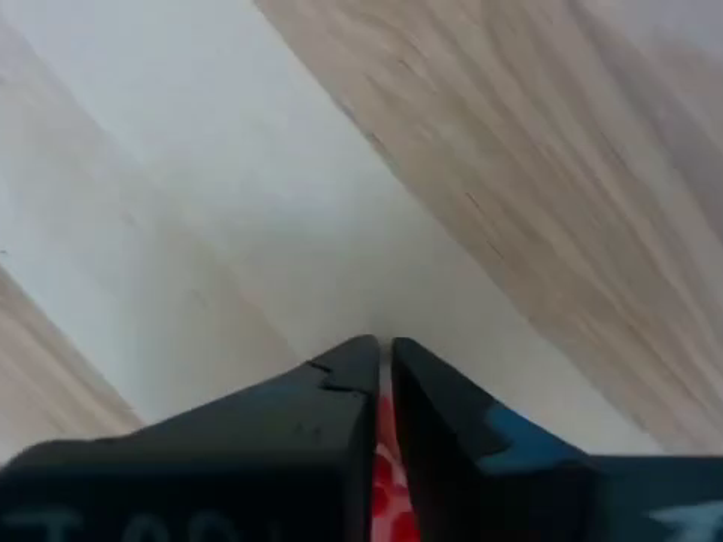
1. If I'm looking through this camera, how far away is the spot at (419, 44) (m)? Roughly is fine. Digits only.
0.10
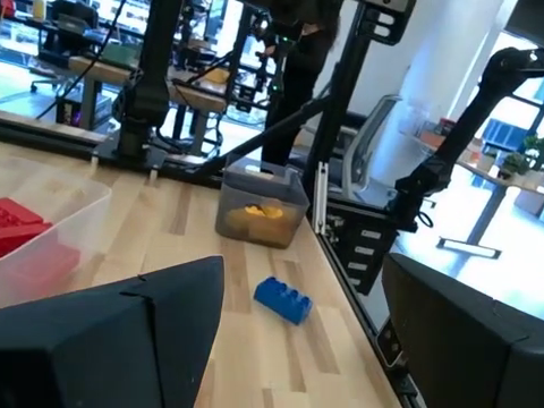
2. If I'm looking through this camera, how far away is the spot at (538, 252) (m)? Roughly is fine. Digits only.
4.26
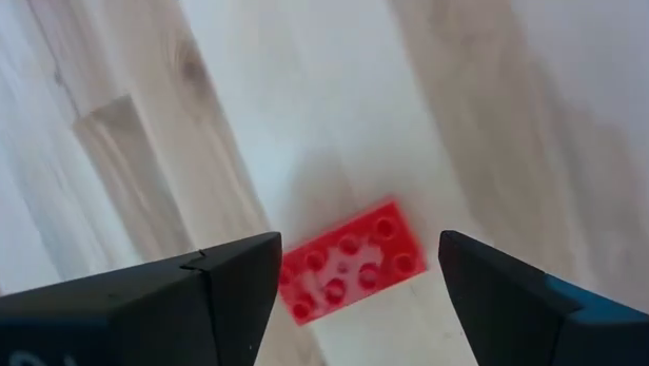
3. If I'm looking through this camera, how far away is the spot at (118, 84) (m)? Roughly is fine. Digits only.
0.17
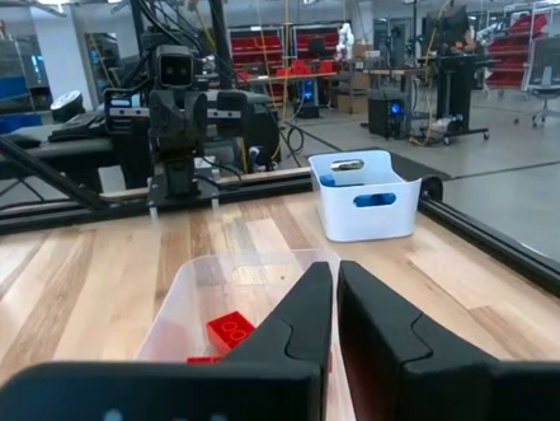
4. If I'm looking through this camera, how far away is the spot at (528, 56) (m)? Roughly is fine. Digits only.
5.02
